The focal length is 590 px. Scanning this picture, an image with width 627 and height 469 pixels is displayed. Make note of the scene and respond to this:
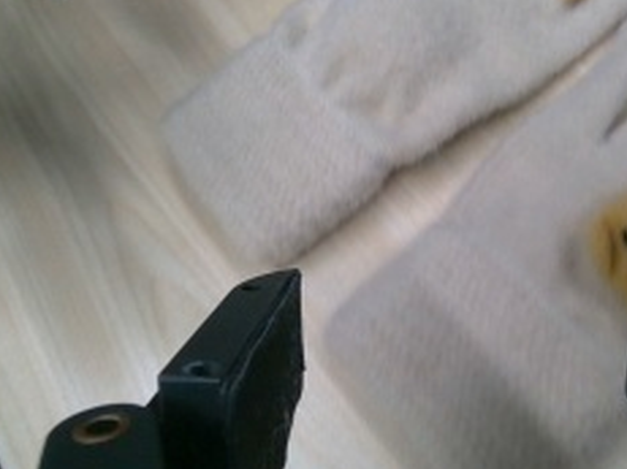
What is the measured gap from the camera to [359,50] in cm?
19.7

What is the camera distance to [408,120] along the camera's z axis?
0.19 meters

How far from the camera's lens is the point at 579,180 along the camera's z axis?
164 millimetres

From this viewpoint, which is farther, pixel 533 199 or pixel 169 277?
pixel 169 277

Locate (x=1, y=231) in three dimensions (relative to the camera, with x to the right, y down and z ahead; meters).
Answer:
(-0.115, 0.000, 0.242)

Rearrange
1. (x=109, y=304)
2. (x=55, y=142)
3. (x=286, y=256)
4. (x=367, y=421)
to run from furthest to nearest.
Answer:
(x=55, y=142) → (x=109, y=304) → (x=286, y=256) → (x=367, y=421)

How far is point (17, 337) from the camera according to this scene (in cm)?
21.7

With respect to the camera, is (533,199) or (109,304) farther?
(109,304)

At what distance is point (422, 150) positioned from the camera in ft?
0.61

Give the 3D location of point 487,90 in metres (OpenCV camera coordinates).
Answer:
(0.057, -0.047, 0.190)

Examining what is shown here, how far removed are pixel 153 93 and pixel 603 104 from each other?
0.17 m

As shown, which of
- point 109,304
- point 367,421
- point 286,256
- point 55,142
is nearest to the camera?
point 367,421

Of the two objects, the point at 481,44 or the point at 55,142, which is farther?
the point at 55,142

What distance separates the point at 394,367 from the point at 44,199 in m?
0.15

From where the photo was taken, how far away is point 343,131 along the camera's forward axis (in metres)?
0.19

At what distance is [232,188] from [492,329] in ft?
0.31

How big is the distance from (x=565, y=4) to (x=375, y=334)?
13.2 cm

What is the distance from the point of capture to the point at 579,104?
18.1cm

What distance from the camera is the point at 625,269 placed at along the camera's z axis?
0.454ft

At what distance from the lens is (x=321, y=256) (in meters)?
0.19

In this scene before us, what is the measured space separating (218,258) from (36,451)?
8.0cm

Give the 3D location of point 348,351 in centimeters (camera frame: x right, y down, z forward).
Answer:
(1.0, 3.3, 16.6)

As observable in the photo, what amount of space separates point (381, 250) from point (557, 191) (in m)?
0.06
